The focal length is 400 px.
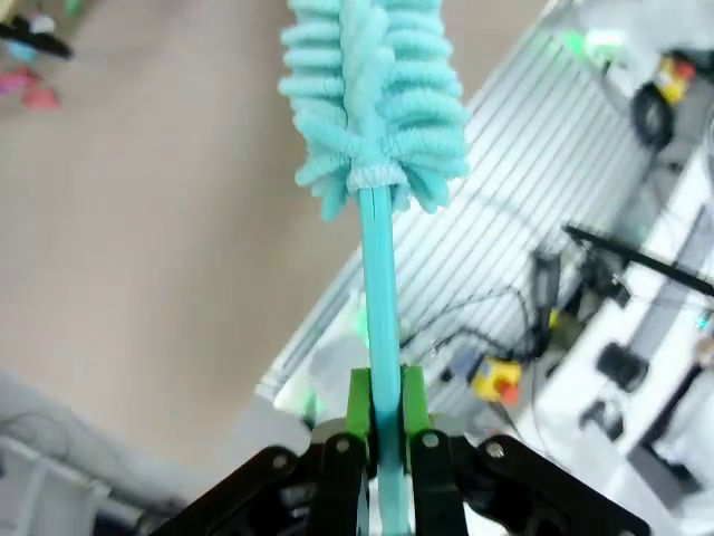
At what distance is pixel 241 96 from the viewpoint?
14.59 inches

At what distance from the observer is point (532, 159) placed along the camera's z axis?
65.2cm

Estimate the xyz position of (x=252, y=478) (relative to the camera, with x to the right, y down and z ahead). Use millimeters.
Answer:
(-28, 52, 92)

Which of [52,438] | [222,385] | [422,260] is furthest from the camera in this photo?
[52,438]

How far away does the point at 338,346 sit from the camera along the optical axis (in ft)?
2.106

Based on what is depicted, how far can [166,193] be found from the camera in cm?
38.2

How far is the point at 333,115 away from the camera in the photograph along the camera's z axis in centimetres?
11.8

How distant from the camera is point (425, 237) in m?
0.646

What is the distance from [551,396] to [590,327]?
0.519 feet

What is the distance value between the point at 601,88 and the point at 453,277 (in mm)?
483

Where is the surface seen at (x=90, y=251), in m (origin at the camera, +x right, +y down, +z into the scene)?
(-0.297, -0.025, 0.376)

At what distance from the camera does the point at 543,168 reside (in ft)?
2.181

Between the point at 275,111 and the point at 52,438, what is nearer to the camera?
the point at 275,111

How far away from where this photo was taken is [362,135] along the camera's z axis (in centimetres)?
11.3

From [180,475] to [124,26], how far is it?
1.781m

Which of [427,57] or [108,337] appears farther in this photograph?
[108,337]

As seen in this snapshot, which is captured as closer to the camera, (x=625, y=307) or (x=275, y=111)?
(x=275, y=111)

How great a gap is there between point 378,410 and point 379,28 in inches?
4.76

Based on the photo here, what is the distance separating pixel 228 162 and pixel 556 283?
61.0 centimetres

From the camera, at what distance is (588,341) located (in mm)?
708

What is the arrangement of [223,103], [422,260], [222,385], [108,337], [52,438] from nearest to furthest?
[223,103] → [108,337] → [222,385] → [422,260] → [52,438]

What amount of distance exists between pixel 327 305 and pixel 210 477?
142.7 centimetres

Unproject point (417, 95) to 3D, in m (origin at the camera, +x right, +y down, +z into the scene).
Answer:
(0.017, -0.054, 0.113)
